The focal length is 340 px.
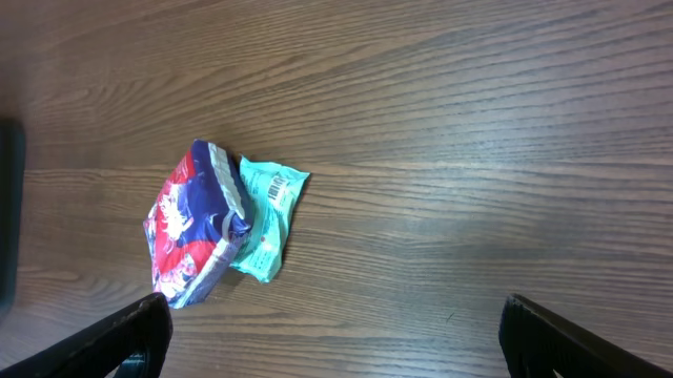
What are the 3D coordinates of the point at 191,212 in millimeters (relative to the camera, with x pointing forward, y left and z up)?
(333, 138, -25)

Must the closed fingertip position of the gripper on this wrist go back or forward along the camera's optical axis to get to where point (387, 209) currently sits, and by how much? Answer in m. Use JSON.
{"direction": "forward", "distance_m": 0.237}

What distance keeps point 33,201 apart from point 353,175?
22.55 inches

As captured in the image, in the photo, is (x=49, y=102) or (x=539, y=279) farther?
(x=49, y=102)

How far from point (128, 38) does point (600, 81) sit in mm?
563

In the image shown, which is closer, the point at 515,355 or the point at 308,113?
the point at 515,355

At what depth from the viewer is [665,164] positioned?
25.1 cm

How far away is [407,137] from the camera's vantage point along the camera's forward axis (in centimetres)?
32.6

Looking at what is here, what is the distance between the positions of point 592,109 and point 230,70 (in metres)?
0.367

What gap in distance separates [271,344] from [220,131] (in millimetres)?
256

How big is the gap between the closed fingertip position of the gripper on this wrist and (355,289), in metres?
0.259

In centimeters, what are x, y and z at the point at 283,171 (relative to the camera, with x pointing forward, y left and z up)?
(36.9, 5.4, 1.7)

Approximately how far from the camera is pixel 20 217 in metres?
0.581

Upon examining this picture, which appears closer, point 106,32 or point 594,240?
point 594,240

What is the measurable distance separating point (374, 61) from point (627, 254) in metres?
0.268

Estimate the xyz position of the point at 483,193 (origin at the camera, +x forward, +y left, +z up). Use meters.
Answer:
(0.299, -0.132, -0.006)

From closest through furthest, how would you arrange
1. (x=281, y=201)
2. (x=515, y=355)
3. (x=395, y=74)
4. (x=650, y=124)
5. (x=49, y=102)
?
(x=515, y=355), (x=650, y=124), (x=395, y=74), (x=281, y=201), (x=49, y=102)

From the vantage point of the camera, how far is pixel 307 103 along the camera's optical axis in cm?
36.8

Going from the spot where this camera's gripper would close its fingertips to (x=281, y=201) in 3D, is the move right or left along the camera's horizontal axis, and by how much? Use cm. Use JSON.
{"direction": "left", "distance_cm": 5.4}

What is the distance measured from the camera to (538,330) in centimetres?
7.7

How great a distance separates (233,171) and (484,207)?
0.256 metres

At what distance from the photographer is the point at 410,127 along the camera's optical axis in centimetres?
32.5

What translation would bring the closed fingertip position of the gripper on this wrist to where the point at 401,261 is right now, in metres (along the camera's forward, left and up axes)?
(0.231, -0.065, -0.037)

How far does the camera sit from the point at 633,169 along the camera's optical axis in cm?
25.8

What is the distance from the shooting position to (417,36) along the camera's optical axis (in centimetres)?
32.3

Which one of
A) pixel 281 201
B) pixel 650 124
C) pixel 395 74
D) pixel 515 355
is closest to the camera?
pixel 515 355

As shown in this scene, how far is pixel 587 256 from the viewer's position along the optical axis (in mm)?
268
